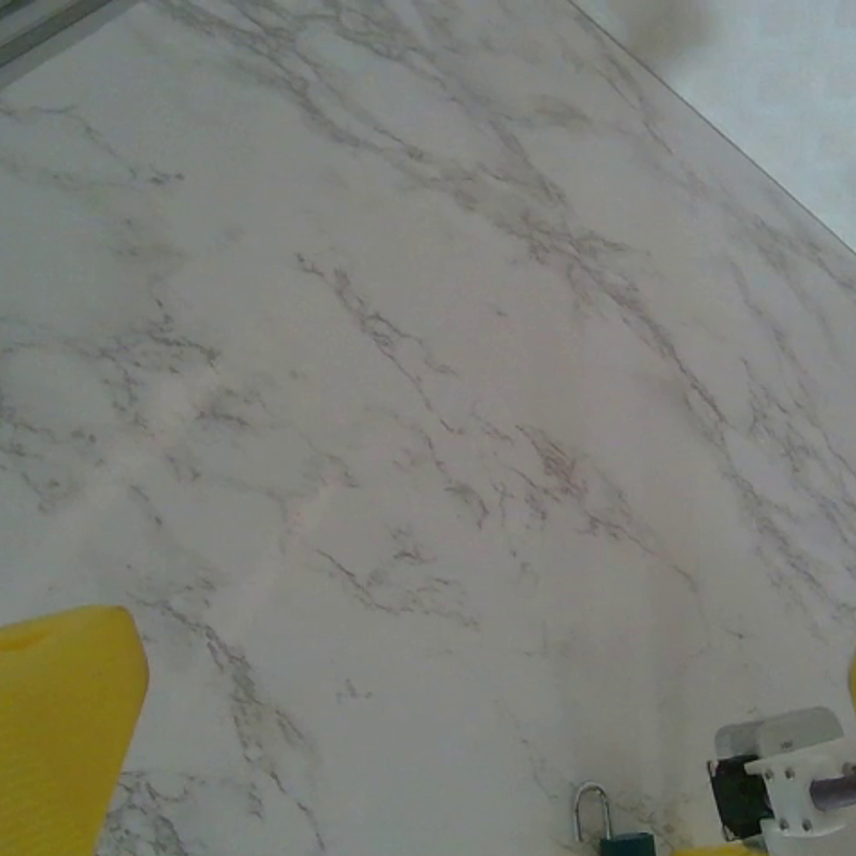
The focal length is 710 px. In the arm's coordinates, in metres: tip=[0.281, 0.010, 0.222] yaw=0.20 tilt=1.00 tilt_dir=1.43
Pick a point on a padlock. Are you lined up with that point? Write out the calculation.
Padlock: at (611, 840)
Going straight down, the gripper lands at: (243, 697)
Offset right in the image ≈ 0.163 m
Offset up in the image ≈ -0.056 m
Image right, in the arm's axes = (cos(yaw), sin(yaw)) = (cos(0.20), sin(0.20)) = (0.980, 0.199)
Image up, in the arm's axes = (-sin(yaw), cos(yaw)) = (-0.199, 0.980)
Move = offset right × image right + offset up × image up = 0.163 × (0.980, 0.199) + (-0.056) × (-0.199, 0.980) = (0.171, -0.022) m
Goal = tip + move = (0.281, 0.010) + (0.171, -0.022) = (0.452, -0.012) m
Distance to move = √(0.171² + (-0.022)²) = 0.172 m
Lined up (within 0.02 m)? 0.172 ≥ 0.02, so no
